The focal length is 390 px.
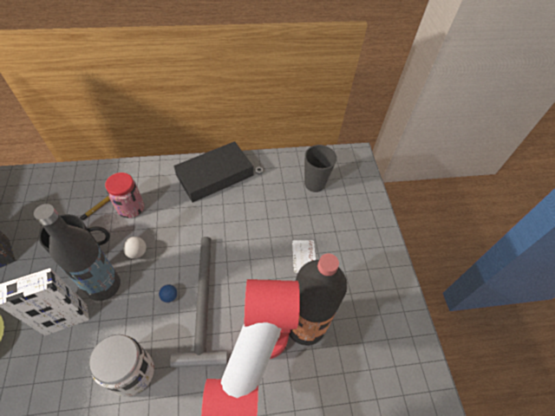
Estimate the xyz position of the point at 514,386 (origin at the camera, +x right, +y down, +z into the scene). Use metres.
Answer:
(0.956, 0.719, 1.573)

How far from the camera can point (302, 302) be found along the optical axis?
655 mm

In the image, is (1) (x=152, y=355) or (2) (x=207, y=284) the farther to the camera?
(2) (x=207, y=284)

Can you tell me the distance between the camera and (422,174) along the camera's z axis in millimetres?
2108

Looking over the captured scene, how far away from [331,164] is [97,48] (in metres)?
0.728

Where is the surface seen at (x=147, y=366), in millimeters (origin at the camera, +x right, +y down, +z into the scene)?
(-244, 298, 735)

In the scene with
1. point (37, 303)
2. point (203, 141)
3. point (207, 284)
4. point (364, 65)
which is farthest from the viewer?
point (364, 65)

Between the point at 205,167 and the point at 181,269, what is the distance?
279mm

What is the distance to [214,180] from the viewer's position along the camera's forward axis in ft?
3.296

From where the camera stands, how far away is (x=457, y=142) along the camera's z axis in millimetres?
1918

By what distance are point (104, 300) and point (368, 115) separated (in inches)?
77.86

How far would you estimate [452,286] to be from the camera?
66.63 inches

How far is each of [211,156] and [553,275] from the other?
1377 millimetres

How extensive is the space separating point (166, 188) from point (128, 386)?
1.655ft

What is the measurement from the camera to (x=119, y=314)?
844 mm

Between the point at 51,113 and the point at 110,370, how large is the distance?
0.934 meters

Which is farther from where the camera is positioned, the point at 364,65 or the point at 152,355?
the point at 364,65

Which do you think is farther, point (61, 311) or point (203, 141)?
point (203, 141)

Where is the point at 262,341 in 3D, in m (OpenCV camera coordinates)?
(-0.021, 0.186, 0.542)

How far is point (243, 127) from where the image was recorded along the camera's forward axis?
141.3 cm

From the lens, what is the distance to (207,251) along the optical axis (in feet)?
2.994

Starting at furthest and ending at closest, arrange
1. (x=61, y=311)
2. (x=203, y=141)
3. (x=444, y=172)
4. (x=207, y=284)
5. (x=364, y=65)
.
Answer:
(x=364, y=65)
(x=444, y=172)
(x=203, y=141)
(x=207, y=284)
(x=61, y=311)

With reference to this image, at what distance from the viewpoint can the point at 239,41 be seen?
3.698 feet
